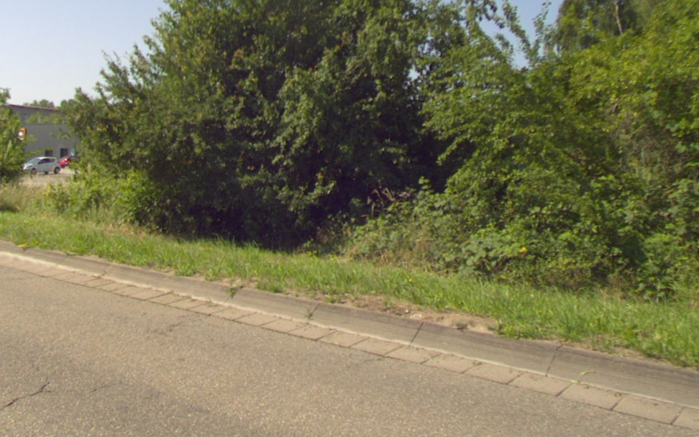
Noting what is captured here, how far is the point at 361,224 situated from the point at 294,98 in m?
2.21

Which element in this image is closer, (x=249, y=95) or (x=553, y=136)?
(x=553, y=136)

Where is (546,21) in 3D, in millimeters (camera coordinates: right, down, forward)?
(2363, -2343, 8979)

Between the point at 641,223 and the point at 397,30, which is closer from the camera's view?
the point at 641,223

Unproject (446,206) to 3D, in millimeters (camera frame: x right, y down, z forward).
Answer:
(1368, -186, 10763)

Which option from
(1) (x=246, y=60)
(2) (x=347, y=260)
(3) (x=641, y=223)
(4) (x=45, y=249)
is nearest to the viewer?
(3) (x=641, y=223)

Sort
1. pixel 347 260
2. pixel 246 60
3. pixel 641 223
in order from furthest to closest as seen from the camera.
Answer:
pixel 246 60
pixel 347 260
pixel 641 223

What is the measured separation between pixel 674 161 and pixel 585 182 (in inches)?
84.0

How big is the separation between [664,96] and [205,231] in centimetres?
774

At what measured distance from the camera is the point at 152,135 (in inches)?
420

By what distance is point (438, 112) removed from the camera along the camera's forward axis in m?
10.8

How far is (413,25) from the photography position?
38.0 ft

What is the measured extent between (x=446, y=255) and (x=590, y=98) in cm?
303

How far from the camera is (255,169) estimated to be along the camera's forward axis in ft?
39.3

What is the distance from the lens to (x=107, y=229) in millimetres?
13681

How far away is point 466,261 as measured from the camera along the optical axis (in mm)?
9782

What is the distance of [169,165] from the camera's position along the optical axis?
34.2 ft

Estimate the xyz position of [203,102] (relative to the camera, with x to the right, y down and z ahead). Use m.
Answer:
(-2.20, -1.69, 10.54)

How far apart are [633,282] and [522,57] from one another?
2987 millimetres

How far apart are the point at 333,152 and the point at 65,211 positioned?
747 cm

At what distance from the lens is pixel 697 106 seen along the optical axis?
8.77m

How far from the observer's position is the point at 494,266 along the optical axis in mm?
9605

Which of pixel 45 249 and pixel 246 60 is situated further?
pixel 246 60
